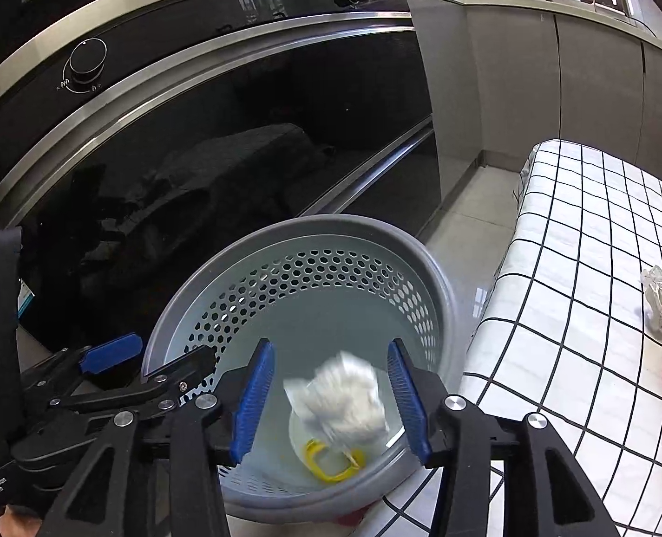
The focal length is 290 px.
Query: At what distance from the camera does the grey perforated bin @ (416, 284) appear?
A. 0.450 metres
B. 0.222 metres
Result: B.
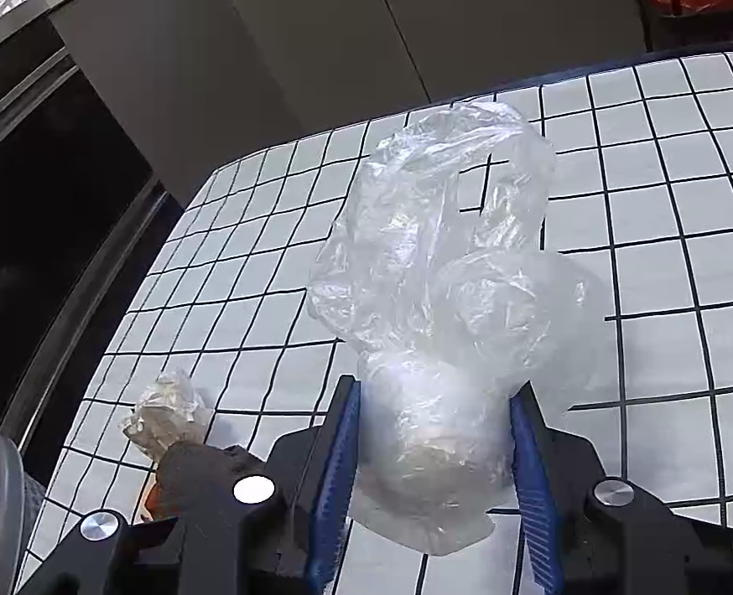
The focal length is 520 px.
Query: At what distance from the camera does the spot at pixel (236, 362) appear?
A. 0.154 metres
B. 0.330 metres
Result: B.
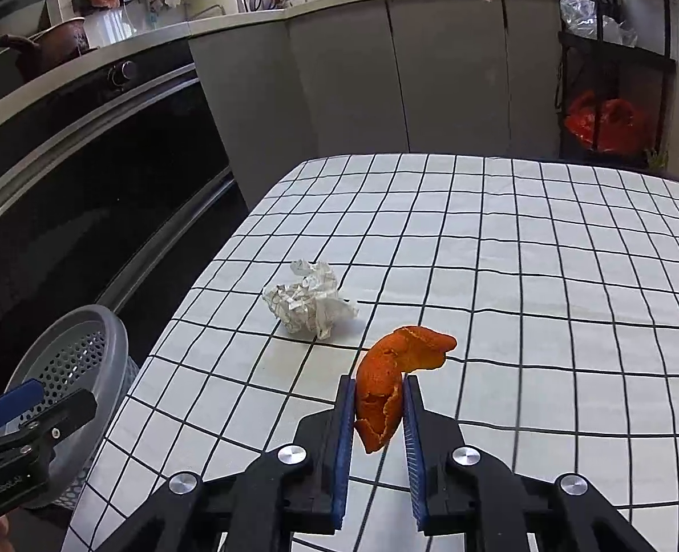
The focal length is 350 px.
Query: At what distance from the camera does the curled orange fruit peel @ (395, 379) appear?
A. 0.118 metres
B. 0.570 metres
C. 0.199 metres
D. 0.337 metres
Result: A.
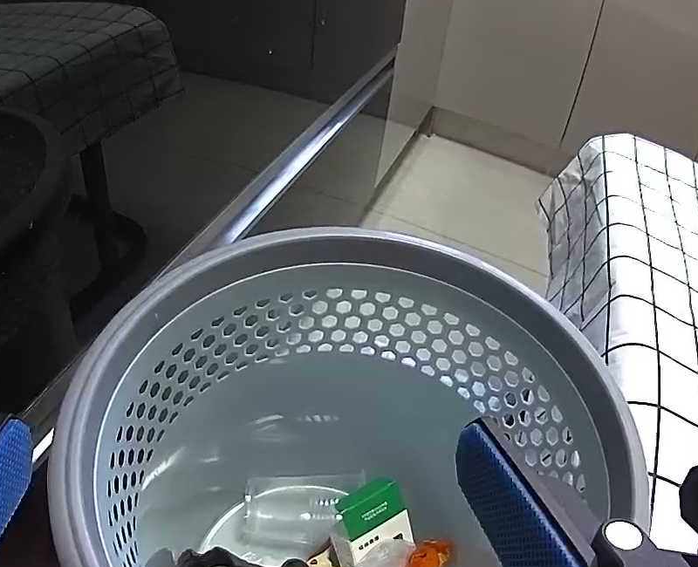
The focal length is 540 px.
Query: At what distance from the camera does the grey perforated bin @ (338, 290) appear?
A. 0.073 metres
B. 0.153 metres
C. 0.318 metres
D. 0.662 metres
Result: C.
